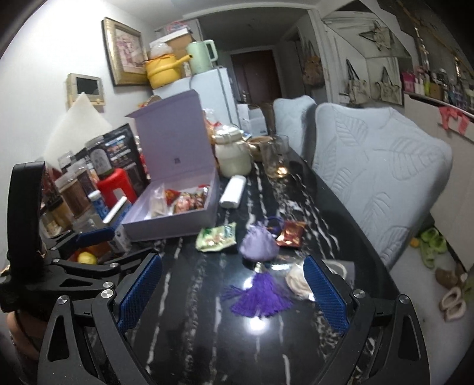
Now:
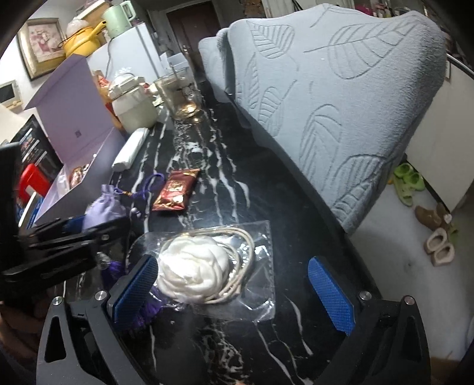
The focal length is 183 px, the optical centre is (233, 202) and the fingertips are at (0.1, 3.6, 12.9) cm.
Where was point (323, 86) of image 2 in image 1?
[383, 179]
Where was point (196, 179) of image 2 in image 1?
[303, 229]
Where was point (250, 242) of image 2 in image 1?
[344, 270]
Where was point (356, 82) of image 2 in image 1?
[402, 183]
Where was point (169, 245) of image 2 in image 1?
[298, 266]
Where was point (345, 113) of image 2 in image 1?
[393, 201]
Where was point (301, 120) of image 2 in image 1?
[364, 198]
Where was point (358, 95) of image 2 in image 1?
[402, 192]
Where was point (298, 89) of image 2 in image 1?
[365, 176]
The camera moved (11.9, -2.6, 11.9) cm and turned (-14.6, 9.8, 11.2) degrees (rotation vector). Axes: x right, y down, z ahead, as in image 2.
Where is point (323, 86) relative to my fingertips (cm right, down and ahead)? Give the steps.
In image 1: (383, 179)
Lens distortion: too large to triangulate
Depth ≈ 17.1 cm
Right of the camera ≈ 11.1 cm
Down from the camera ≈ -14.2 cm
From the fingertips = (right, down, depth) - fingertips = (11.1, -14.2, 17.1) - (0.1, 3.6, 12.9) = (11.0, -17.8, 4.2) cm
Between the fingers? no
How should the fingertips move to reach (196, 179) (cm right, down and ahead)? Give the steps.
In image 1: (303, 229)
Lens distortion: too large to triangulate
Depth ≈ 22.2 cm
Right of the camera ≈ -4.6 cm
Down from the camera ≈ -2.9 cm
From the fingertips = (right, down, depth) - fingertips = (-4.6, -2.9, 22.2) - (0.1, 3.6, 12.9) = (-4.7, -6.5, 9.3) cm
Between the fingers? no
